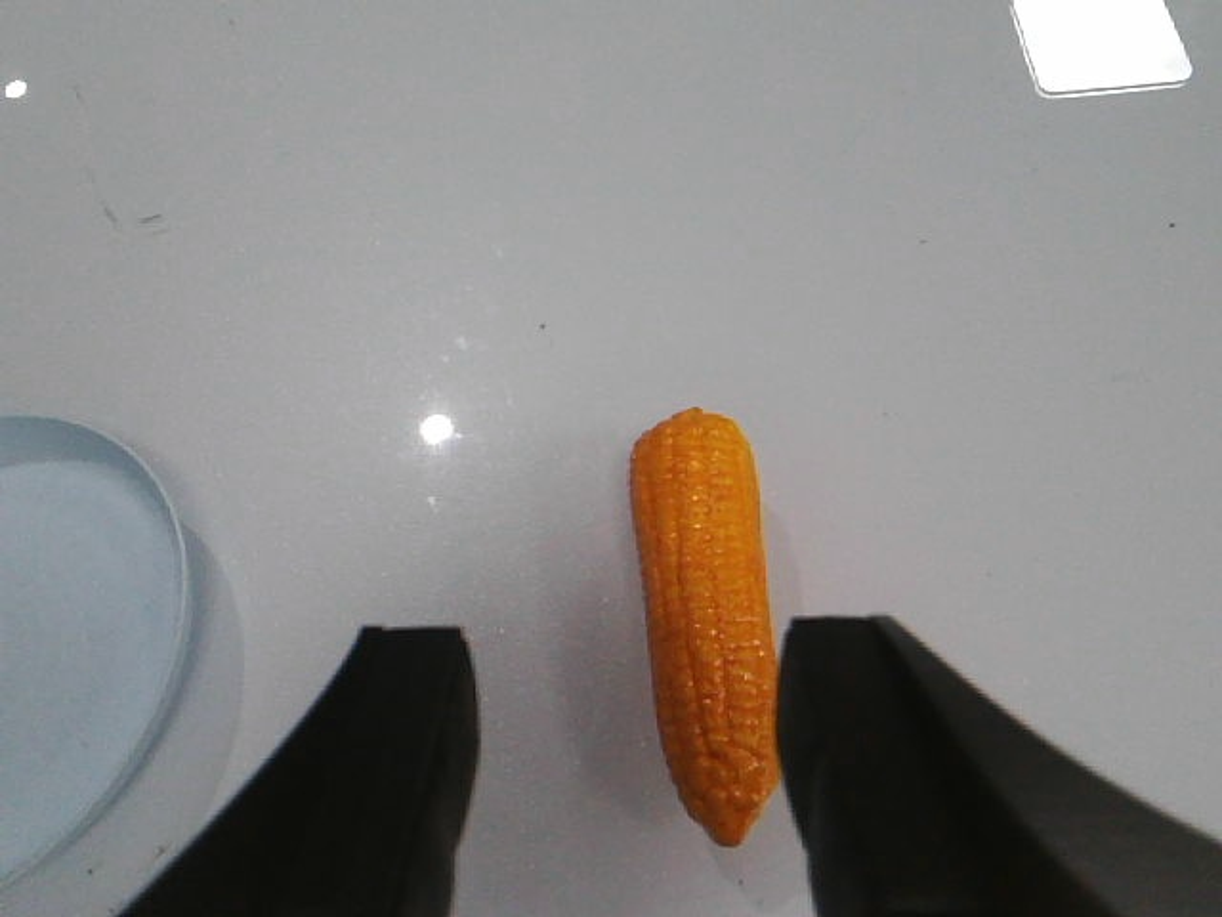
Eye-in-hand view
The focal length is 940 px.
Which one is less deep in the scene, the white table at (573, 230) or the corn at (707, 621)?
The corn
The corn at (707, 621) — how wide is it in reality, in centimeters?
3.8 cm
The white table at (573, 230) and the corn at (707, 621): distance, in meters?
0.204 m
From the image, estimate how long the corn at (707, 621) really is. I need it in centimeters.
13.6 cm
